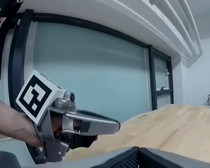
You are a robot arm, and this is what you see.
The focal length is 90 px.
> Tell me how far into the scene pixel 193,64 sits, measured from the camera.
about 2.03 metres
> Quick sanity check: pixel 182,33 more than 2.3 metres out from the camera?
nope
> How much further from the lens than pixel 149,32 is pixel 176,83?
about 0.66 metres
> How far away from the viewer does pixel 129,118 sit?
about 1.21 metres
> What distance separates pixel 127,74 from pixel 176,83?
about 1.47 metres
